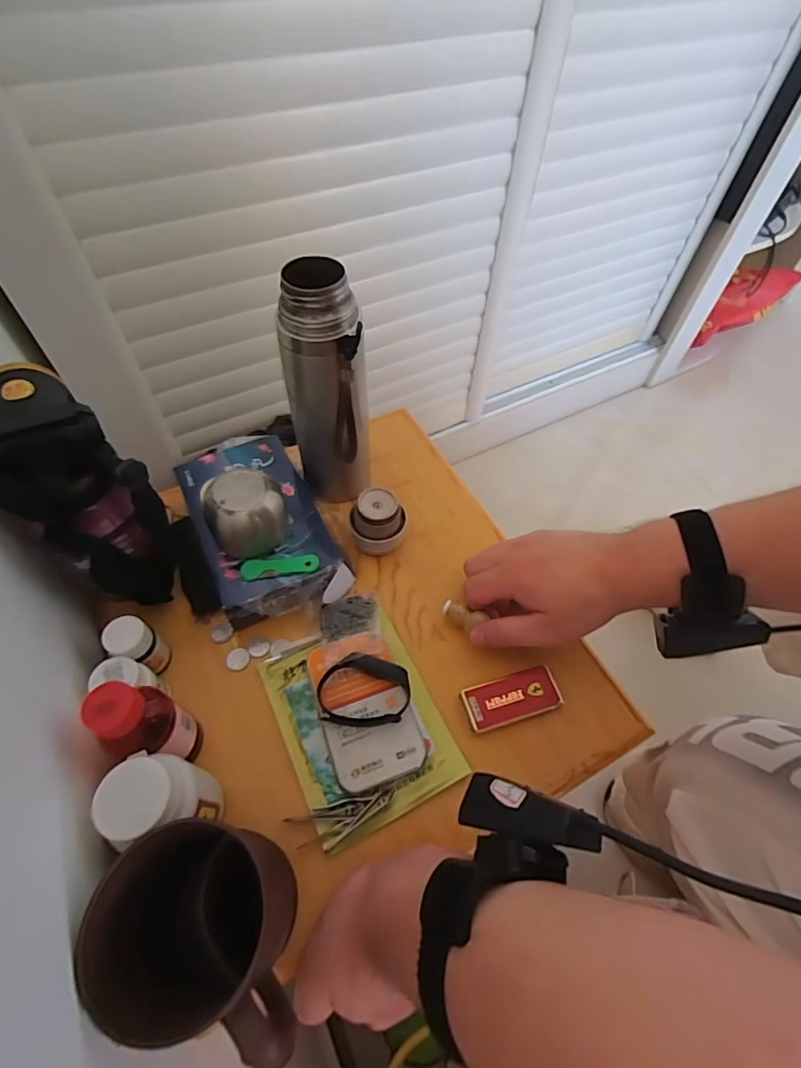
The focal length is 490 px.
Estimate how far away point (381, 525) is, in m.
0.43
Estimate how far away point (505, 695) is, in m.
0.38
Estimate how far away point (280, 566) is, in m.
0.40
